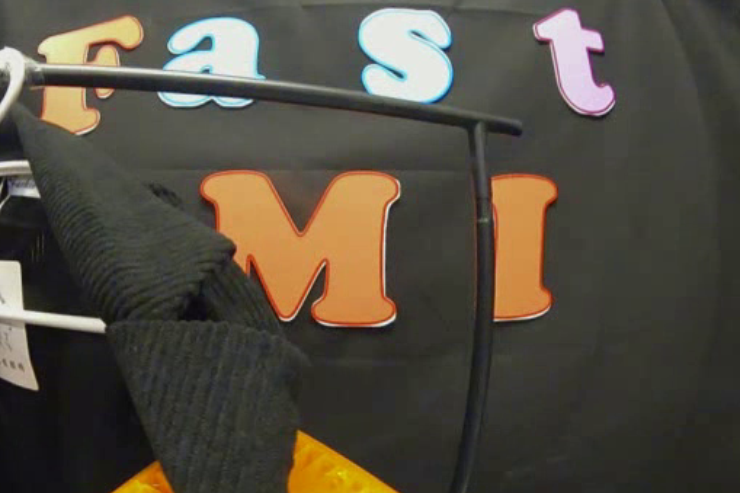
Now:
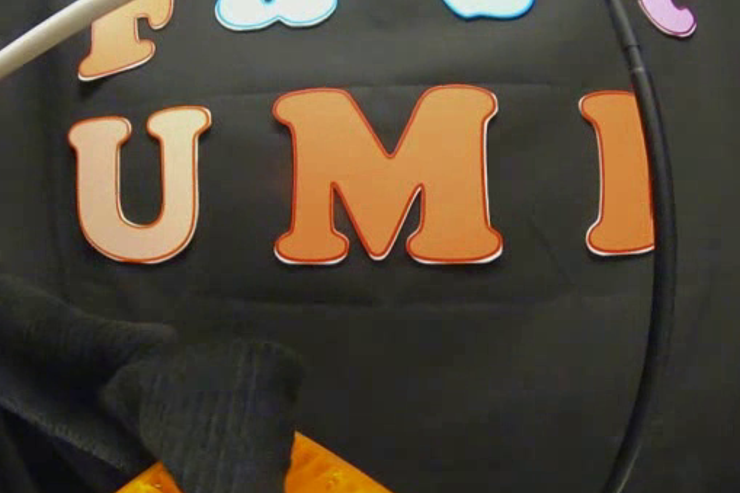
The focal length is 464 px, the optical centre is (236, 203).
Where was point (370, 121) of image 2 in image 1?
[284, 202]
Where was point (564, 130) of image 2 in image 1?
[461, 213]
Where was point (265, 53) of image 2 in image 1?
[198, 130]
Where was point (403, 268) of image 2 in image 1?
[308, 328]
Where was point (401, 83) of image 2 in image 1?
[317, 167]
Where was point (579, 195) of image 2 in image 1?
[469, 270]
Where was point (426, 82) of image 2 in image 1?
[339, 167]
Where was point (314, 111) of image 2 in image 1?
[236, 191]
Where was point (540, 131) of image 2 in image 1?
[438, 214]
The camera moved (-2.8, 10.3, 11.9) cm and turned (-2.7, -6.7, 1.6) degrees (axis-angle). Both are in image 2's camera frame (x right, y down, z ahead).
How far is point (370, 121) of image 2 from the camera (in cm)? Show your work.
In image 1: (284, 202)
Lens distortion: too large to triangulate
Estimated depth ≈ 72.3 cm
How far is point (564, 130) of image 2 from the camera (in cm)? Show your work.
In image 1: (461, 213)
Lens distortion: too large to triangulate
Estimated depth ≈ 60.7 cm
